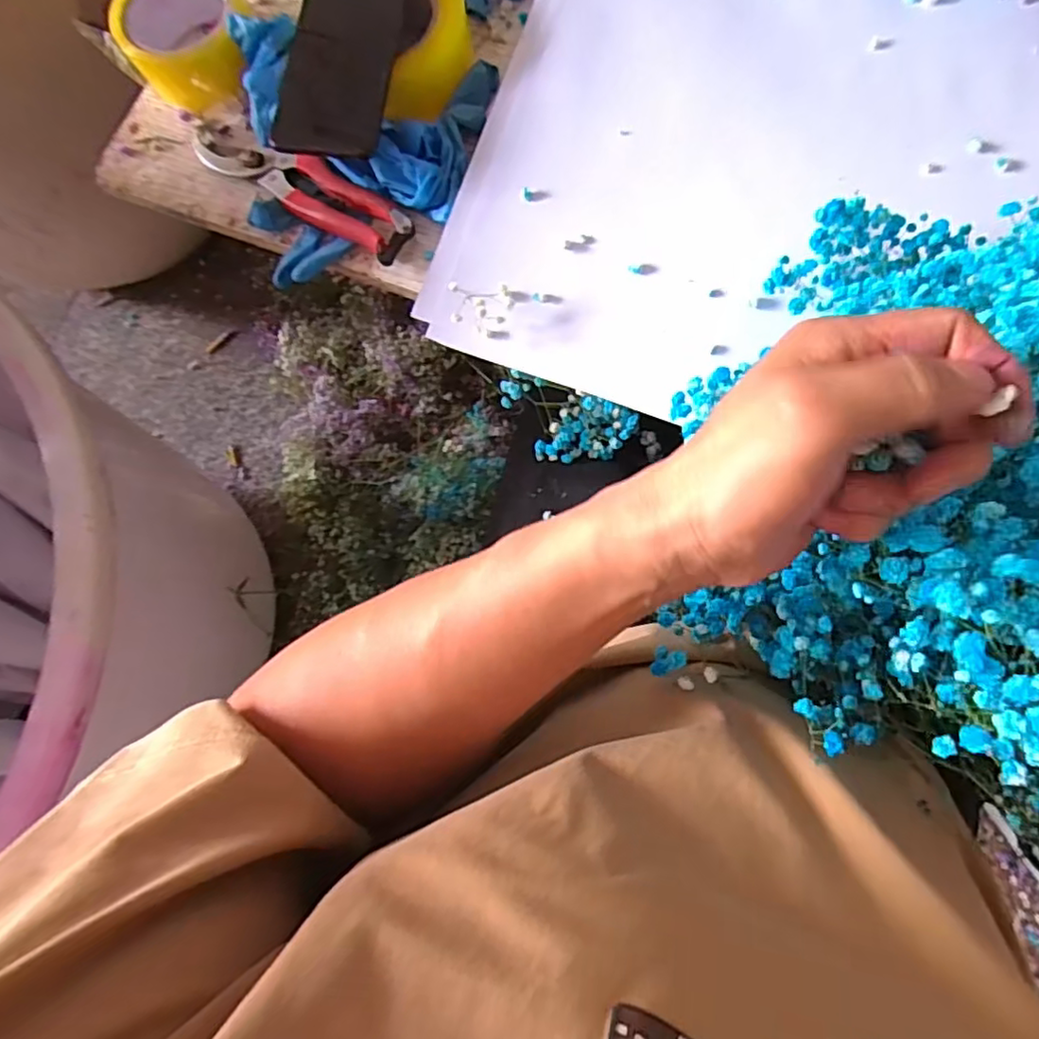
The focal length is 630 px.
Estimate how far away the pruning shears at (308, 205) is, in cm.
48.4
